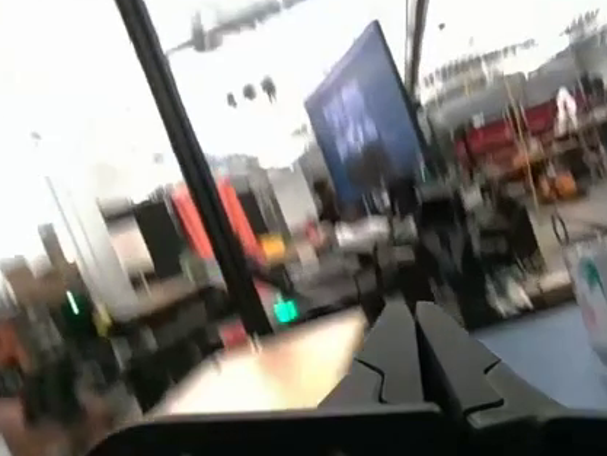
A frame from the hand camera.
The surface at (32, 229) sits 363 centimetres from the camera.
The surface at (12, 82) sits 358 centimetres from the camera.
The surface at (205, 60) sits 410 centimetres from the camera.
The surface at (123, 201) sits 383 centimetres from the camera.
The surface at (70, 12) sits 360 centimetres from the camera.
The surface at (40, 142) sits 366 centimetres from the camera.
